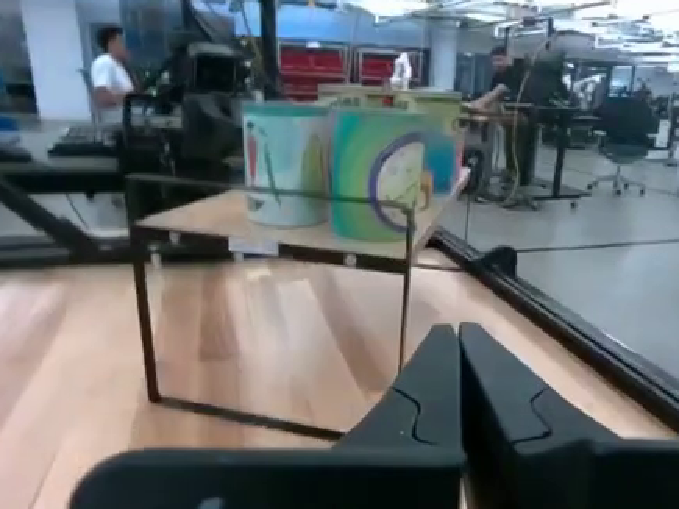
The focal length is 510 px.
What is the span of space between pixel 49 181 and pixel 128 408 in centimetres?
82.5

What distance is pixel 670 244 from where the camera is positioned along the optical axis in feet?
10.597

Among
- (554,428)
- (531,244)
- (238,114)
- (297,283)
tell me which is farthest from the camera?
(531,244)

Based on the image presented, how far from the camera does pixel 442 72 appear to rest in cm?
395.6

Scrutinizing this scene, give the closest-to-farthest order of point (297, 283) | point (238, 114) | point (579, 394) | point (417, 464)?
1. point (417, 464)
2. point (579, 394)
3. point (238, 114)
4. point (297, 283)

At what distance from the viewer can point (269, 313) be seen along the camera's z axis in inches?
22.75

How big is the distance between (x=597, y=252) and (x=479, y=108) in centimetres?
152.3

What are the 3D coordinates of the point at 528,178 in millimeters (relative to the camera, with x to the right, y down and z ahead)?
(1522, -610, 3954)

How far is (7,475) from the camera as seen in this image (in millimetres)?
351

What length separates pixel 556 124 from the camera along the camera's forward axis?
3887 mm

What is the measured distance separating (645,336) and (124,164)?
6.818 ft

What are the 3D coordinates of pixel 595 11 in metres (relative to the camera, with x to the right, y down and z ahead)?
(2.020, -1.923, 3.816)

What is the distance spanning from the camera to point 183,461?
37 millimetres

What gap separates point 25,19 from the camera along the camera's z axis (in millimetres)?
3865

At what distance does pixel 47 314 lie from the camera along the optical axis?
576 millimetres

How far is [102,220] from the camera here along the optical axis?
107.4 cm

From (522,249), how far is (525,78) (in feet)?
5.275

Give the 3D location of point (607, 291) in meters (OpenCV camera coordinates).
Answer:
(1.408, 0.192, 2.513)

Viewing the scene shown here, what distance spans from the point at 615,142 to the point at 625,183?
41.7 centimetres

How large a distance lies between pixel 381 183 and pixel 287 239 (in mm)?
73

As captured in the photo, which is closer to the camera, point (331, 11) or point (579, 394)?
point (579, 394)

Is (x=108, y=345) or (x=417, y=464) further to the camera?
(x=108, y=345)
